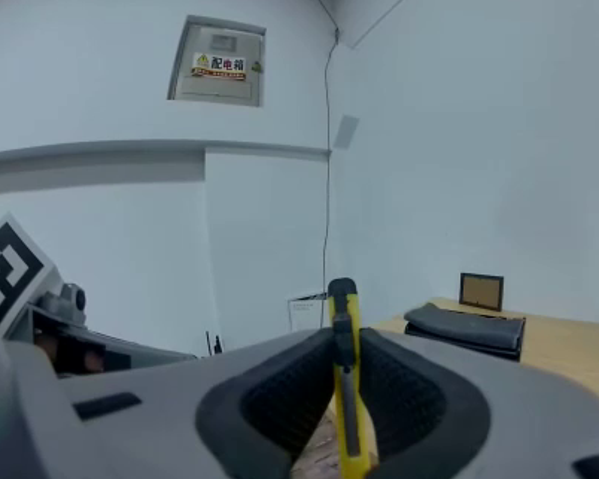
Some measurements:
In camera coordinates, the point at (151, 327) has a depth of 101.9 centimetres.
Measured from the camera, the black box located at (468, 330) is 35.6 centimetres away.
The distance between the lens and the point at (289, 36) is 107.7 centimetres.
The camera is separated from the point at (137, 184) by 98.9 centimetres.
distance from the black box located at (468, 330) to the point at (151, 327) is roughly 127.4 centimetres
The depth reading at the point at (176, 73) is 92.3 centimetres.
